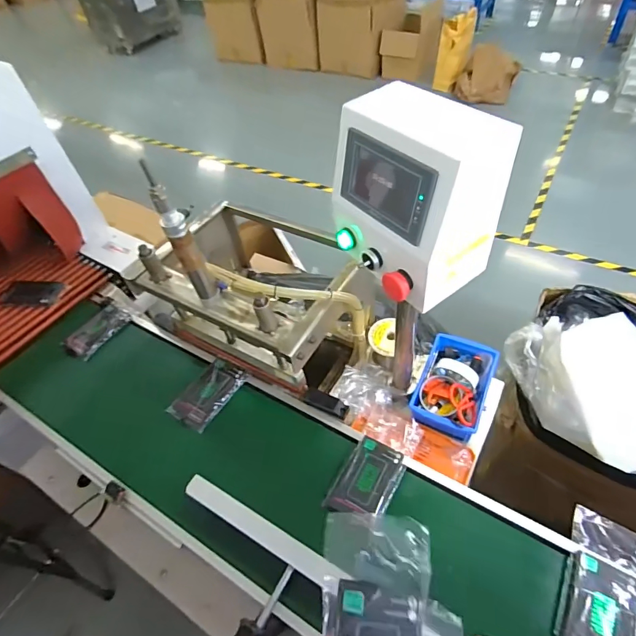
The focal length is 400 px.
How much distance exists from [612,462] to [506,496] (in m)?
0.33

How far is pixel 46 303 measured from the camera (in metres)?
1.02

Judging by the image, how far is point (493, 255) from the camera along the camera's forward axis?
7.112ft

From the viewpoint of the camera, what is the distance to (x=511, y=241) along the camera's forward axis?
82.38 inches

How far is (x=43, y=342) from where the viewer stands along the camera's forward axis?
101.2cm

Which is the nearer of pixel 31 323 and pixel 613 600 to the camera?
pixel 613 600

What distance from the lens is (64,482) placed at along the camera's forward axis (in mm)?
846

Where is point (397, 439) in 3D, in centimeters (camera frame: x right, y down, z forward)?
(16.0, 24.0, 79.3)

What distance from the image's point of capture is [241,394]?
0.85m

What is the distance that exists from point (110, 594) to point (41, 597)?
0.599 ft

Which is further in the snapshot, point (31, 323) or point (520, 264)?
point (520, 264)

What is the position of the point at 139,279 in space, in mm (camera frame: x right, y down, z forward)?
(-333, -73, 776)

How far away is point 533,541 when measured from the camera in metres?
0.61

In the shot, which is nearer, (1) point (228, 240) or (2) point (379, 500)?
(2) point (379, 500)

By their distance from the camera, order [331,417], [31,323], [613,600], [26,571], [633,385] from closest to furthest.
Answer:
[613,600] → [331,417] → [633,385] → [31,323] → [26,571]

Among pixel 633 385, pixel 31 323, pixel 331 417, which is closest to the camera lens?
pixel 331 417

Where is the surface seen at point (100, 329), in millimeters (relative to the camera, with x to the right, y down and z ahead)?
(-497, 25, 961)

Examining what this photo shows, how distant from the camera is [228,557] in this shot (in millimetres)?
633

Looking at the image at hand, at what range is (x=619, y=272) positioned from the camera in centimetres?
181.0

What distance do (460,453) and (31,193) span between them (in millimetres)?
1123

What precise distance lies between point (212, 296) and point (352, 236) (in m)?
0.28

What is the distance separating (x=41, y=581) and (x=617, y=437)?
1.62m

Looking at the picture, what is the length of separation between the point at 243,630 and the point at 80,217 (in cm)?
103.2
